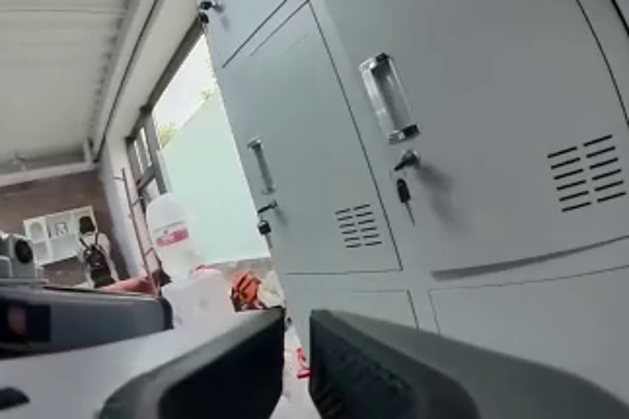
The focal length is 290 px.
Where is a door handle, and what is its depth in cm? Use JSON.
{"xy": [390, 96], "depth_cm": 34.5}
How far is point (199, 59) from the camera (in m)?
2.416
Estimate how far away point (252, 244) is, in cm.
218.7
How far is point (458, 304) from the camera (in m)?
0.325
